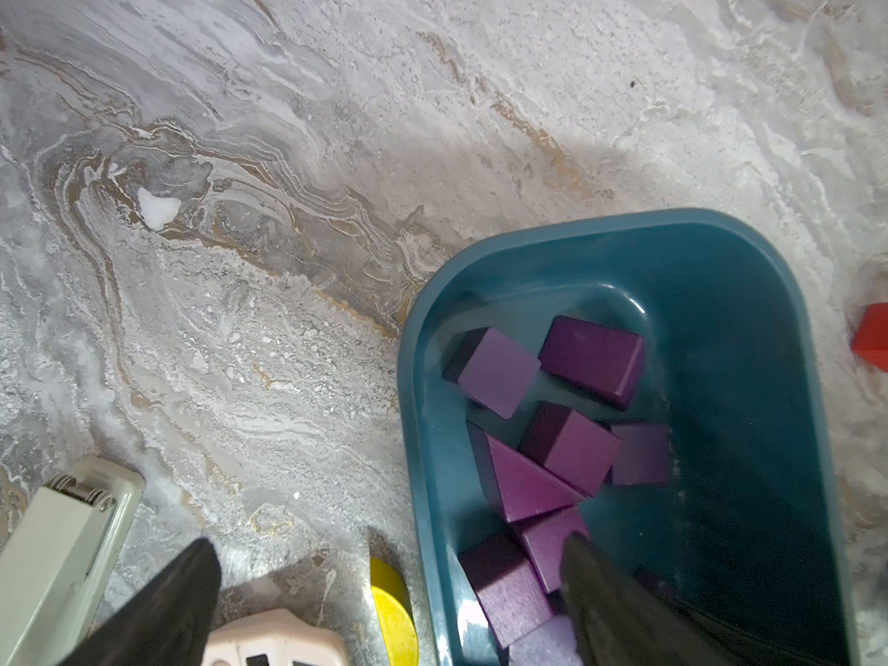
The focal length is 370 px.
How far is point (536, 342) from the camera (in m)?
0.202
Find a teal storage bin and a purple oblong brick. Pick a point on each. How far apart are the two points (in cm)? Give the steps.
Teal storage bin: pixel (677, 276), depth: about 17.8 cm
Purple oblong brick: pixel (593, 354), depth: about 18.7 cm
Offset across the image: about 5.0 cm
Depth offset = 18.7 - 17.8 = 0.9 cm
Distance = sqrt(offset across the image^2 + depth offset^2) = sqrt(5.0^2 + 0.9^2) = 5.1 cm
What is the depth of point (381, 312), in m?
0.196
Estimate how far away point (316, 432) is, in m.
0.192
